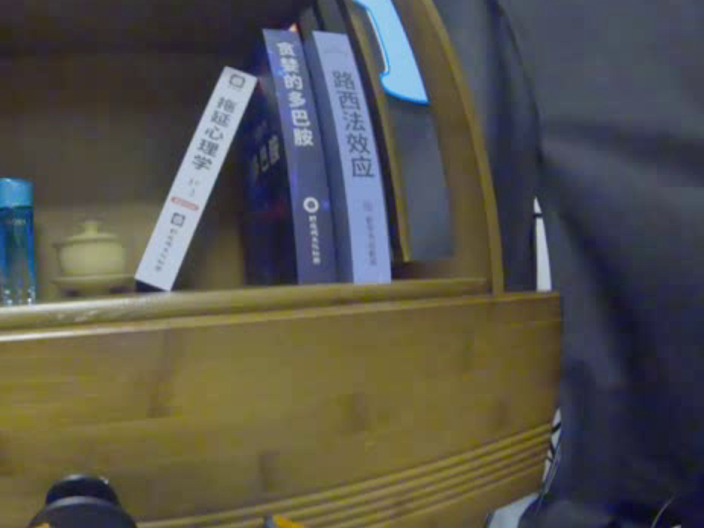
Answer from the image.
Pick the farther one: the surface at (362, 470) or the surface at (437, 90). the surface at (437, 90)
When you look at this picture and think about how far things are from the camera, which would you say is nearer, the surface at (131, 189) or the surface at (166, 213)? the surface at (166, 213)
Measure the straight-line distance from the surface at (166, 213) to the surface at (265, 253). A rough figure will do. 11cm
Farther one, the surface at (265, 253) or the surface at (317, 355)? the surface at (265, 253)
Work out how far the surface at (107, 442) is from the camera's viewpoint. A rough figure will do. 18cm
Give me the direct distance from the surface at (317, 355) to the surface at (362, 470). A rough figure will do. 8cm
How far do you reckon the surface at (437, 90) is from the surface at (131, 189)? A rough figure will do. 38cm
